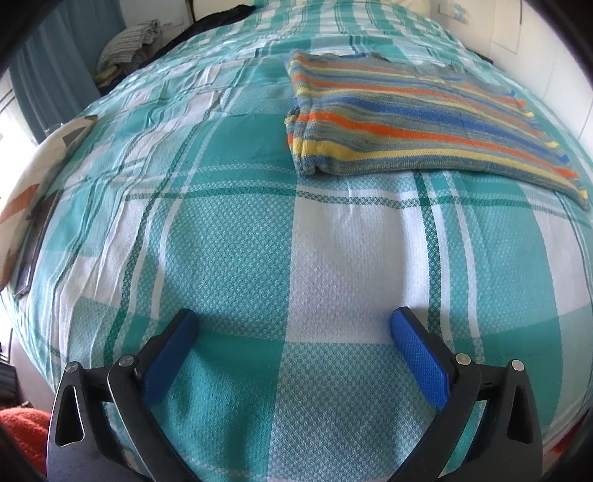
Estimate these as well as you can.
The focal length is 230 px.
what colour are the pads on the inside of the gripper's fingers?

blue

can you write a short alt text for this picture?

a robot gripper reaches over a bed with a checked cover and a folded striped cloth on it.

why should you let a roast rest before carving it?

resting lets the juices settle back into the meat so it stays moist when you slice it.

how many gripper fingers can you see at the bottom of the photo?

there are two gripper fingers.

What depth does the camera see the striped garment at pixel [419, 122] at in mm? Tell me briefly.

140 mm or so.

